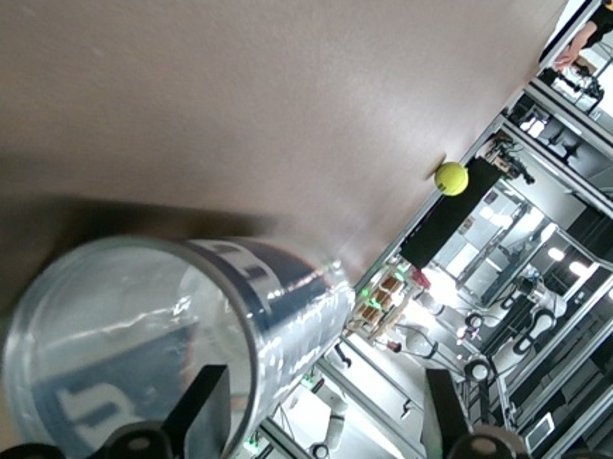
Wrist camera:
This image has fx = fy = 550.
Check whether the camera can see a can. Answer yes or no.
Yes.
